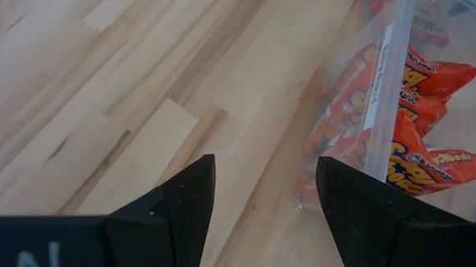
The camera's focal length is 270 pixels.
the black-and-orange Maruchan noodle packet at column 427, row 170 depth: 209 mm
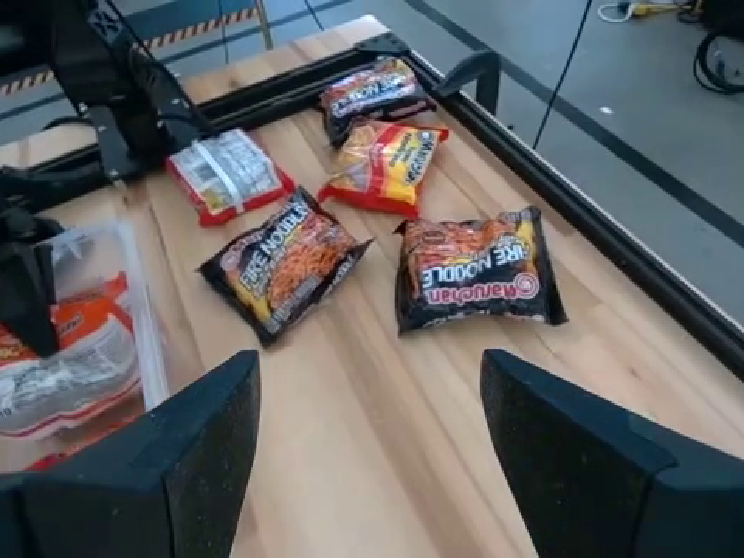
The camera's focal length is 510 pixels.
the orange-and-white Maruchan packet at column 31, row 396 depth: 341 mm
